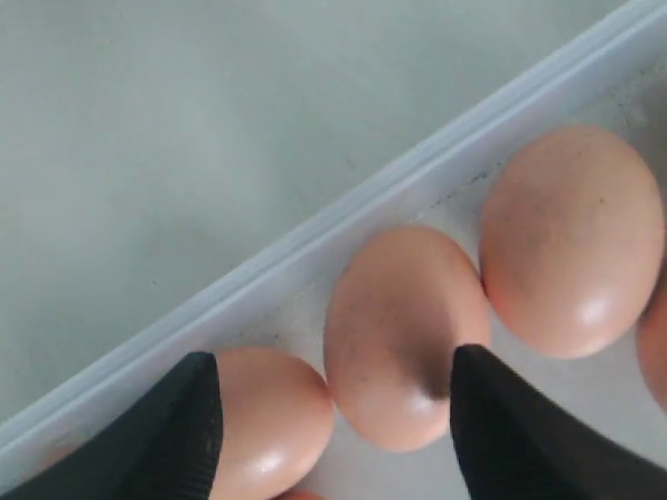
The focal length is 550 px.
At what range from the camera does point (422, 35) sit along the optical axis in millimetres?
176

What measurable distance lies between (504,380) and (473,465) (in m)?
0.020

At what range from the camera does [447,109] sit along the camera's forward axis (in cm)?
17.3

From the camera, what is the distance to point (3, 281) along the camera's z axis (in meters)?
0.199

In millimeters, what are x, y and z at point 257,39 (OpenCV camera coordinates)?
(-26, -72, 186)

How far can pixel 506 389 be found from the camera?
0.313 ft

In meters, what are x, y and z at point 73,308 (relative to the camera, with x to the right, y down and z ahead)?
(-0.091, 0.020, 0.194)

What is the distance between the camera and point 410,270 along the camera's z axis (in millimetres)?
132

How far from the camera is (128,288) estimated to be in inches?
7.50

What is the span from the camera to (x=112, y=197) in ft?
0.633

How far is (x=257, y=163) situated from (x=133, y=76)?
56 millimetres

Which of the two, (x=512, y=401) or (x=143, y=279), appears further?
(x=143, y=279)

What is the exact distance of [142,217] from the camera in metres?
0.191

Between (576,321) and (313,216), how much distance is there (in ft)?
0.280

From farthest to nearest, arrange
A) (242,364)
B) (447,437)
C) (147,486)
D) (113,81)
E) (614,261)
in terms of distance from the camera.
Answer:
(113,81) → (447,437) → (242,364) → (614,261) → (147,486)

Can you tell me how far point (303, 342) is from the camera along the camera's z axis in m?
0.179

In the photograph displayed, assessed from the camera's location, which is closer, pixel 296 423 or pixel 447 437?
pixel 296 423

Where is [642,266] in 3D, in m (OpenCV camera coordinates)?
(0.069, 0.004, 0.125)

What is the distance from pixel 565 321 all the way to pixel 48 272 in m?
0.168

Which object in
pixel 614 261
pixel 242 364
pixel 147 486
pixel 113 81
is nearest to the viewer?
pixel 147 486

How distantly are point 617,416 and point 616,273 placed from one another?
6.0cm

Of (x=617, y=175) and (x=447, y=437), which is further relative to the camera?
(x=447, y=437)

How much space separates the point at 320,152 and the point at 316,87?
0.022 m
